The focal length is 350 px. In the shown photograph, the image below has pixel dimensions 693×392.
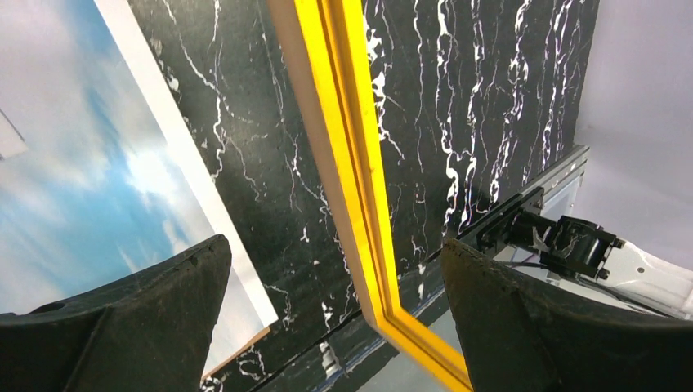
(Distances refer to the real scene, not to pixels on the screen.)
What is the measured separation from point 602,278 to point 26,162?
0.602 metres

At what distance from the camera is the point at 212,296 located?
5.02 inches

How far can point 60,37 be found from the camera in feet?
0.565

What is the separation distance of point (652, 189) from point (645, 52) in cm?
25.5

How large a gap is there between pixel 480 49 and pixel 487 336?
0.380 m

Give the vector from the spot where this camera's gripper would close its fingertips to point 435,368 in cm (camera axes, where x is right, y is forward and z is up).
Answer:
(6.2, 6.9, -8.8)

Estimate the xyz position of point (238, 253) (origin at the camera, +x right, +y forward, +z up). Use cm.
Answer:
(-8.0, 27.6, -4.2)

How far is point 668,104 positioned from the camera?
594mm

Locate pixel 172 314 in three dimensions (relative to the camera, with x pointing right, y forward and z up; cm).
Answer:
(-4.6, 9.7, -3.2)

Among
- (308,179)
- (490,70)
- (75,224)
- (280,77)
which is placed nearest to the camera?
(75,224)

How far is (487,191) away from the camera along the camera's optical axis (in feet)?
1.687

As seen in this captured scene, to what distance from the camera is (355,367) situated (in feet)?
1.446

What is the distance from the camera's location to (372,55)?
0.995ft

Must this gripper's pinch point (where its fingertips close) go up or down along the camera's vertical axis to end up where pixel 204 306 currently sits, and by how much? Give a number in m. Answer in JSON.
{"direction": "down", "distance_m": 0.019}

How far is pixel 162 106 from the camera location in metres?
0.210

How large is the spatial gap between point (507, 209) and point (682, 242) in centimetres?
39.1

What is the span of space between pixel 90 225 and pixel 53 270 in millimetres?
32

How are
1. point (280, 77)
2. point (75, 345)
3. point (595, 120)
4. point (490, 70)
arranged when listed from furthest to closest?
point (595, 120), point (490, 70), point (280, 77), point (75, 345)

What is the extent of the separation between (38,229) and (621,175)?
88.6 centimetres

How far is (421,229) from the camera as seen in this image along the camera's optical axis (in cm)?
43.6

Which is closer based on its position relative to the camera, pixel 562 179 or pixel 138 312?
pixel 138 312

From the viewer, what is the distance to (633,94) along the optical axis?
2.047ft

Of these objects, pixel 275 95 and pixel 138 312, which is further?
pixel 275 95

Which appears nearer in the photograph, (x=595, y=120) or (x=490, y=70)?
(x=490, y=70)

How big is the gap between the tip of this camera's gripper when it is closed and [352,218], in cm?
2.1

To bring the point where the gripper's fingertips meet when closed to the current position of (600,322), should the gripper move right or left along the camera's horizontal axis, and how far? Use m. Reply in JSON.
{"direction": "right", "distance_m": 0.047}

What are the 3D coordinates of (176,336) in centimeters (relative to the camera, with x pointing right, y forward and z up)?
(-4.6, 10.0, -3.9)
